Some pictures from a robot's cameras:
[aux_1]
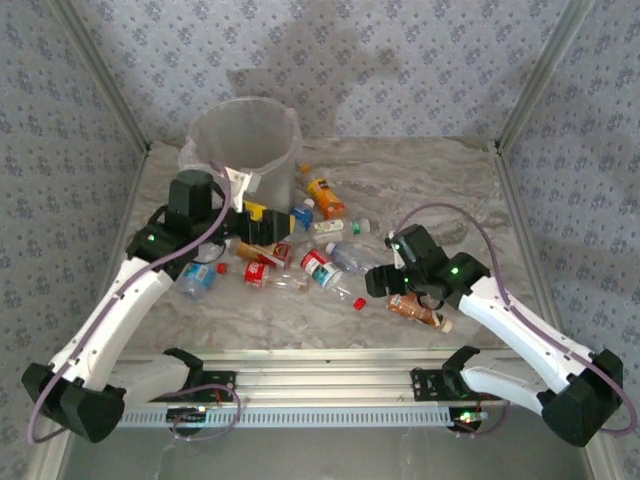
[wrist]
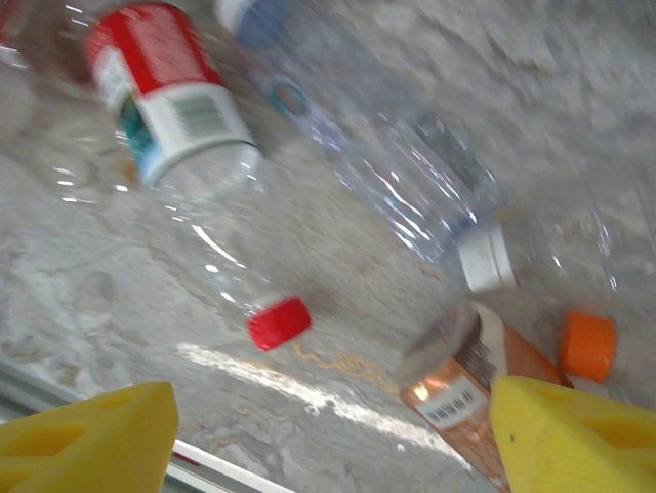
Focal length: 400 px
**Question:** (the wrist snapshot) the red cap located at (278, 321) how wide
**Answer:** 1.8 centimeters

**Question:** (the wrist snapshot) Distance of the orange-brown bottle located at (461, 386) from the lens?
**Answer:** 15.5 centimeters

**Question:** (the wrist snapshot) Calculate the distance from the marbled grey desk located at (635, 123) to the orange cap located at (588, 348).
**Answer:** 11.8 centimeters

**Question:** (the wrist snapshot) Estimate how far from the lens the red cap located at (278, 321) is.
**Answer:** 19.6 centimeters

